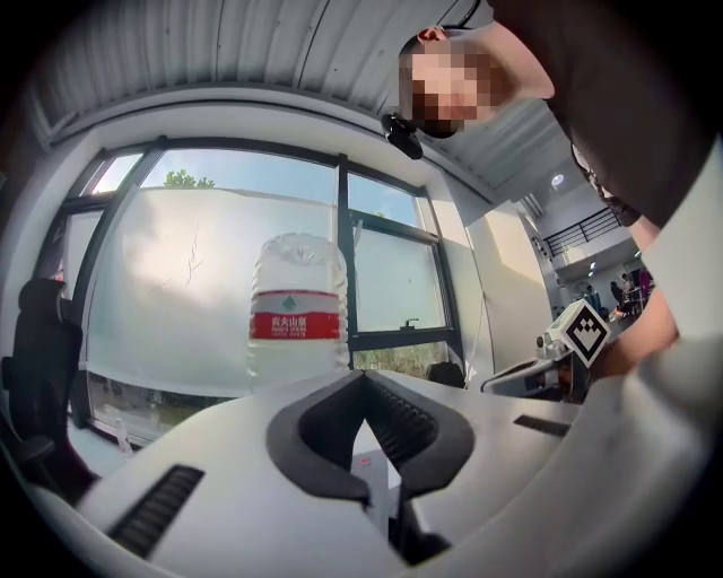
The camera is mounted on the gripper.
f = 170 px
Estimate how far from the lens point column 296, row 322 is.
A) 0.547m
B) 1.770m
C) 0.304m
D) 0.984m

C

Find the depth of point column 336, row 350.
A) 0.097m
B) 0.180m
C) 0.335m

C

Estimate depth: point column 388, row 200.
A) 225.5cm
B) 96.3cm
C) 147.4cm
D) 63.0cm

C

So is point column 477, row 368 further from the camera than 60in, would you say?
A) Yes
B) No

B

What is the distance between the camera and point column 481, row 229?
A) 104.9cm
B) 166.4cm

A

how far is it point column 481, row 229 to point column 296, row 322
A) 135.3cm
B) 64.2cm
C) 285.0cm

A

